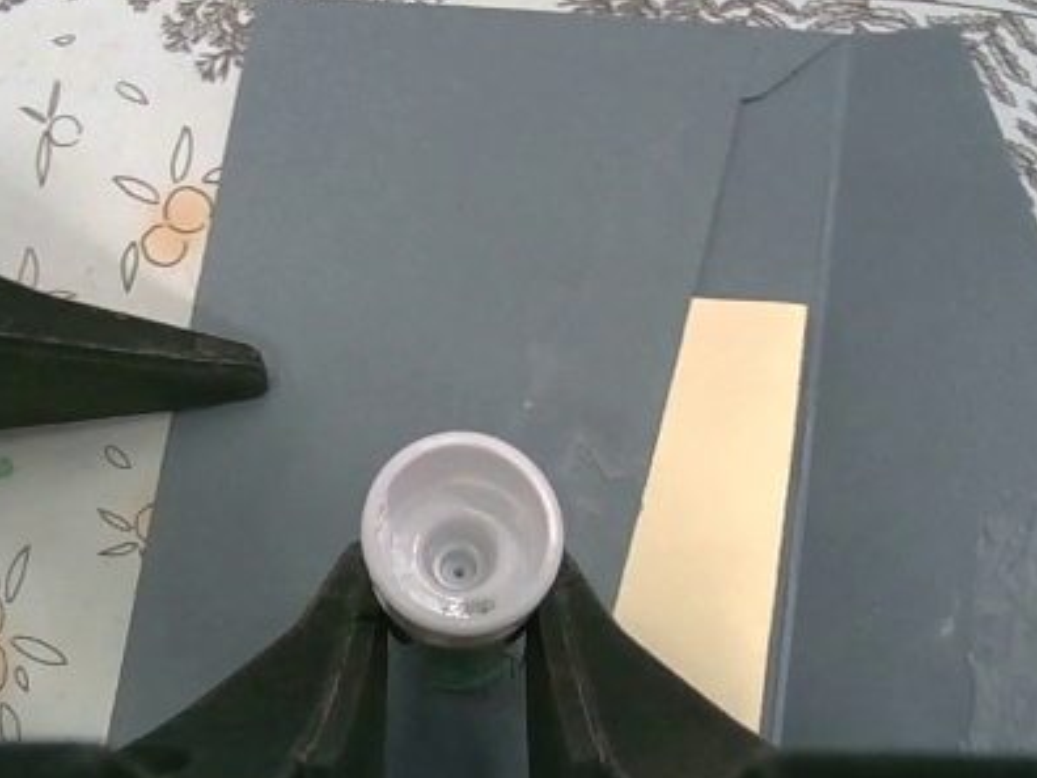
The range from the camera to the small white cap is 101 mm.
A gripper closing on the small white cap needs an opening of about 19 mm.
